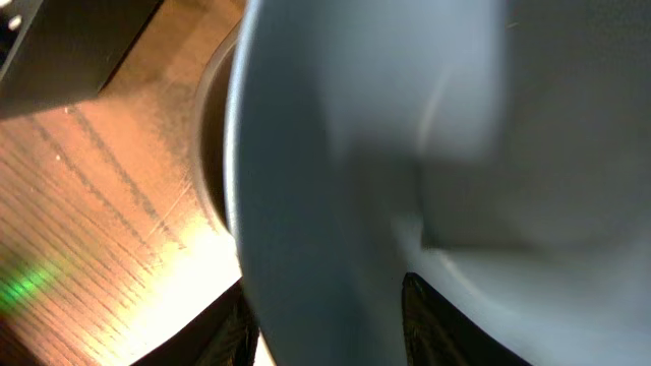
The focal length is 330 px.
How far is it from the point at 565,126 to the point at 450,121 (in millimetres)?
32

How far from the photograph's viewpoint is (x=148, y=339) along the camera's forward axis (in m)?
0.147

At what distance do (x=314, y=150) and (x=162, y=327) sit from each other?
0.117 m

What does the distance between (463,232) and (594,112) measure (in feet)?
0.162

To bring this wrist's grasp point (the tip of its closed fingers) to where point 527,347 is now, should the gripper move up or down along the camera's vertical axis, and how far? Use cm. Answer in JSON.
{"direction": "down", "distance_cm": 1.9}

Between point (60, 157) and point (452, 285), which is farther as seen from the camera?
point (60, 157)

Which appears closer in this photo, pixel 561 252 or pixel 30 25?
pixel 30 25

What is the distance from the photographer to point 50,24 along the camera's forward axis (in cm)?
7.8

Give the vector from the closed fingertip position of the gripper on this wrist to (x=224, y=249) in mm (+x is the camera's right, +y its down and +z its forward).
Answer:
(-38, -8, 35)

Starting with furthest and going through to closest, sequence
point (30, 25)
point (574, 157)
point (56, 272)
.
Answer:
point (56, 272), point (574, 157), point (30, 25)

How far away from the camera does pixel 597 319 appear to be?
10.2cm

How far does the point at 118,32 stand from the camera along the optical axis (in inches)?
4.00

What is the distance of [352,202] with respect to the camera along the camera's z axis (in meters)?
0.093

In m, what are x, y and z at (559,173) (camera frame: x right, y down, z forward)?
(0.070, -0.002, 0.097)

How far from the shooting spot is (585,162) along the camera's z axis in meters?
0.095

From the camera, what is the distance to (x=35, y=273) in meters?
0.148

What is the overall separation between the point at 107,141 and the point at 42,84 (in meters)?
0.037

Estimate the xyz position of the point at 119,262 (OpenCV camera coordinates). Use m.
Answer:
(-0.086, 0.035, 0.139)

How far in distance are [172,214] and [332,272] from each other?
0.247 feet

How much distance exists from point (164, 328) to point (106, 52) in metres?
0.113

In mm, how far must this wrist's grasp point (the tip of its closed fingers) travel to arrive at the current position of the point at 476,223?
54

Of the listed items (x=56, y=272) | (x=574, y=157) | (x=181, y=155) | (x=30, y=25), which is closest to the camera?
(x=30, y=25)

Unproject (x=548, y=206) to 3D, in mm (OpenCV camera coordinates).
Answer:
(69, 8, 99)

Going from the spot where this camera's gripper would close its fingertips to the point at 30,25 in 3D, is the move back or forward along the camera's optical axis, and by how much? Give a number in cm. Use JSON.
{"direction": "back", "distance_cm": 2.1}

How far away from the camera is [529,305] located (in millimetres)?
105

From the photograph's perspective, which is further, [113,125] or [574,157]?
[113,125]

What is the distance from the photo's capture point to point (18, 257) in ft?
0.483
